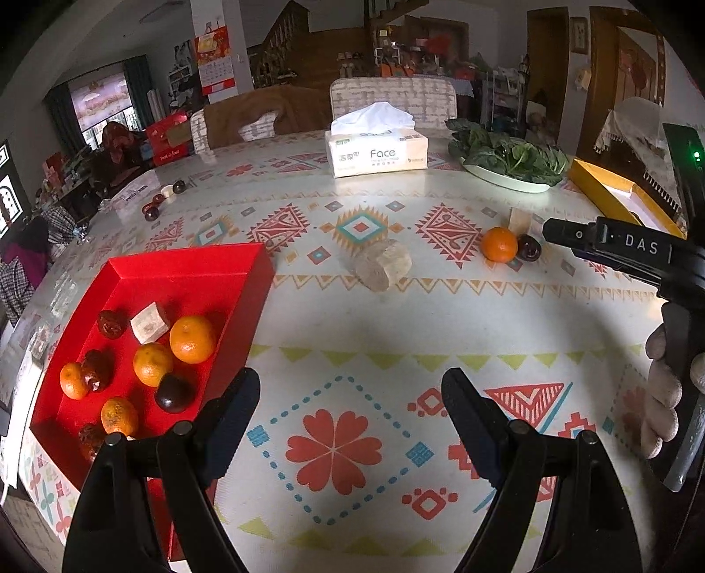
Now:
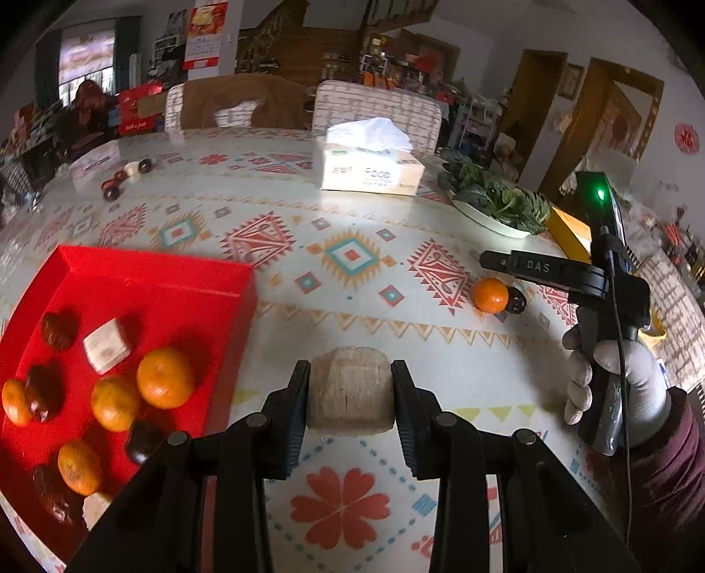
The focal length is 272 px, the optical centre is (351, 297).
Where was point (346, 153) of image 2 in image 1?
[350, 140]
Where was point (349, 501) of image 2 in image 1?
[341, 443]
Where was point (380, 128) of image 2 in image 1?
[379, 111]
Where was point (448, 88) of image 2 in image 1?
[465, 65]
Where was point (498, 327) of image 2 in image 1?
[511, 276]
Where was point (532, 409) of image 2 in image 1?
[552, 357]
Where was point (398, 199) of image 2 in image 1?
[410, 174]
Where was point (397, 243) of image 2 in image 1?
[405, 211]
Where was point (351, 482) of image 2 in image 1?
[345, 424]
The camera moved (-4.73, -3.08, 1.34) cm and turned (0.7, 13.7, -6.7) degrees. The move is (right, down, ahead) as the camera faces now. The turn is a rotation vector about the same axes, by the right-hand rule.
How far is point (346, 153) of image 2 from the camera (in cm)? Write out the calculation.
Match in image 1: (350, 140)
Lens distortion: too large to triangulate
Depth by eye ~ 29.9 cm
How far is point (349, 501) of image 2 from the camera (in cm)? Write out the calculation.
Match in image 1: (341, 443)
Lens distortion: too large to triangulate
Depth by eye ~ 12.0 cm
